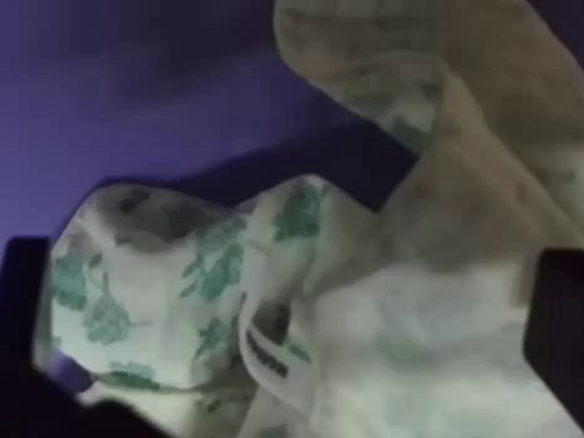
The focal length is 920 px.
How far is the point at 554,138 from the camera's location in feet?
0.696

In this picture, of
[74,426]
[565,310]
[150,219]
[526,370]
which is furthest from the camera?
[150,219]

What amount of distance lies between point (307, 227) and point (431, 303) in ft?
0.129

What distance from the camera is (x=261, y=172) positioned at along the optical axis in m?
0.227

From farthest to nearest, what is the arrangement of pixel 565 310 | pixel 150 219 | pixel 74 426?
pixel 150 219, pixel 565 310, pixel 74 426

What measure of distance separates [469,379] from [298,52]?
7.8 centimetres

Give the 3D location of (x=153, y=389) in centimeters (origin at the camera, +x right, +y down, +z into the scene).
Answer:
(-3.4, 4.2, 22.3)

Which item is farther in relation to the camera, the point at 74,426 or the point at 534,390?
the point at 534,390

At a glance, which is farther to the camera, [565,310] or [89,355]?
[89,355]

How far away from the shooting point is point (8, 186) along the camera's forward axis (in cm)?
21.8

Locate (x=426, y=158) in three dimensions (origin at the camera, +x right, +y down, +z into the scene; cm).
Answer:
(2.4, -1.1, 17.5)

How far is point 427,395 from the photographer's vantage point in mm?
196

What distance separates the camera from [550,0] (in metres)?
0.225

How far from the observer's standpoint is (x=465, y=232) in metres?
0.177

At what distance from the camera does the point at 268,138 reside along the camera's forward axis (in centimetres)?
22.5

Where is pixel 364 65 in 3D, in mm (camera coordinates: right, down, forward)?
(15, -33, 205)

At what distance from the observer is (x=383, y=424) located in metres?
0.200

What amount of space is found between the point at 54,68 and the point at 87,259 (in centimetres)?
4.6

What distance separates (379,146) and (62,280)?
0.273 ft

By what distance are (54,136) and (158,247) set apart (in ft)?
0.126

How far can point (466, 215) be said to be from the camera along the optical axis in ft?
0.577

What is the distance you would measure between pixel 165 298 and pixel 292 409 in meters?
0.037

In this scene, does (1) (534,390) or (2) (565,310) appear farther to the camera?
(1) (534,390)
